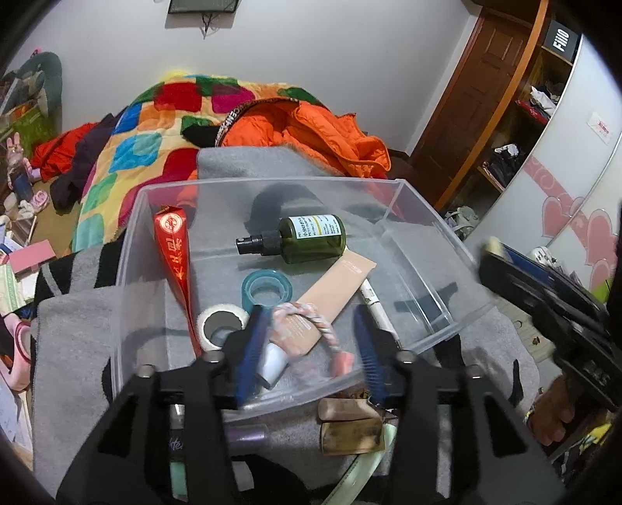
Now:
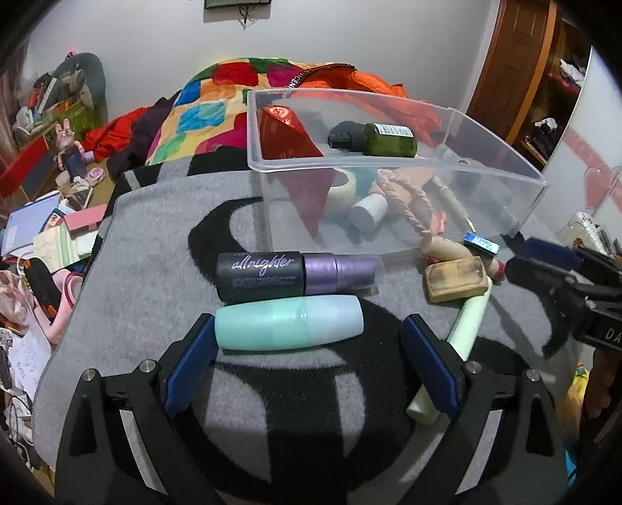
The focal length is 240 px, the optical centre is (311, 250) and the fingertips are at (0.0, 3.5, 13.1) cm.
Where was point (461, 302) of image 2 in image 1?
[355, 457]
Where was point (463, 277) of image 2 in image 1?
[357, 442]
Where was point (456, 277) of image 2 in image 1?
[351, 441]
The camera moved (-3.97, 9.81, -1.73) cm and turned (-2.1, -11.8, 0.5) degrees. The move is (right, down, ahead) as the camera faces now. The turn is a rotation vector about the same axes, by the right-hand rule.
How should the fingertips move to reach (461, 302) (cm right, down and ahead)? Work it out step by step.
Same point in image 1: (355, 457)
Lens distortion: too large to triangulate
Depth by eye ≈ 13.3 cm
Right of the camera ≈ 9.9 cm
Down from the camera ≈ 3.4 cm
Offset = (right, down, depth) − fingertips = (9.9, 3.4, 13.3) − (0.0, 3.5, 13.1) = (9.9, -0.1, 0.2) cm
Between the fingers? no
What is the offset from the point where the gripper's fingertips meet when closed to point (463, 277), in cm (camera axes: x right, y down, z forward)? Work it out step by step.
Same point in image 1: (357, 442)
Lens distortion: too large to triangulate
Depth by eye ≈ 12.4 cm
Right of the camera ≈ 9.3 cm
Down from the camera ≈ 1.6 cm
Offset = (right, down, depth) − fingertips = (9.3, 1.6, 12.4) − (0.0, 3.5, 13.1) = (9.3, -1.9, -0.7) cm
Between the fingers? no
